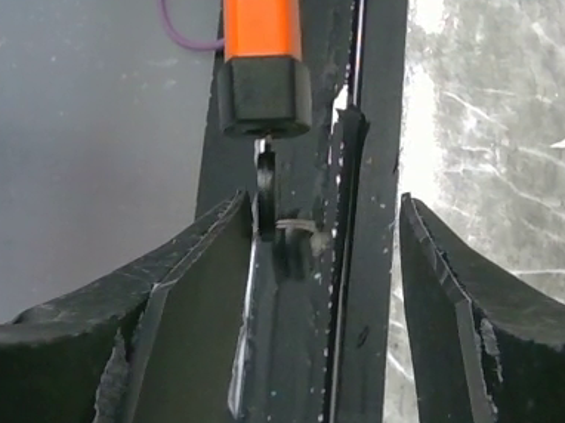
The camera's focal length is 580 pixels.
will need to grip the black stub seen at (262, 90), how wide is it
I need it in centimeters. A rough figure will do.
2 cm
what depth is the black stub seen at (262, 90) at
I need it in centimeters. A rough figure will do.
14 cm
